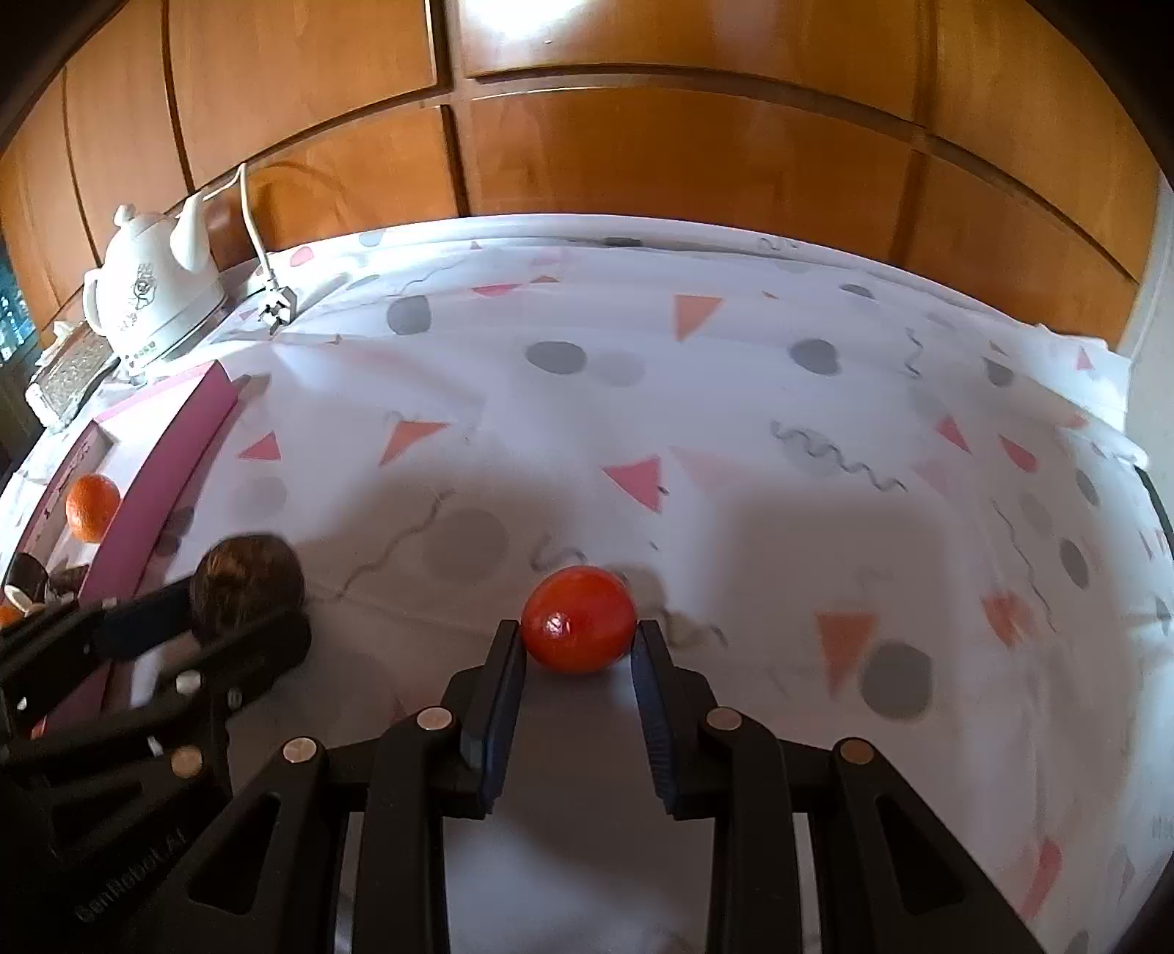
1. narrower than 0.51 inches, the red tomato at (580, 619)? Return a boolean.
false
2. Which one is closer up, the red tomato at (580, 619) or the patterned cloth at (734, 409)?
the red tomato
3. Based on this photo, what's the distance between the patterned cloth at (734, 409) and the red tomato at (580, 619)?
12.8 centimetres
